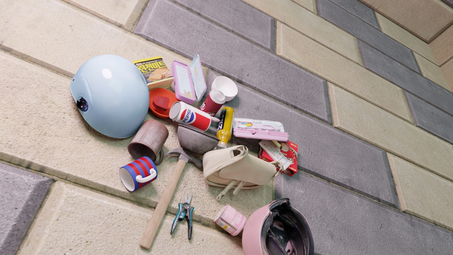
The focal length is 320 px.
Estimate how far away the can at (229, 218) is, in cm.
97.1
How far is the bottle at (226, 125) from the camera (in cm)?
117.6
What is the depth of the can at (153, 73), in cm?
114.4
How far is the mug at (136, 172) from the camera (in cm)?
89.9
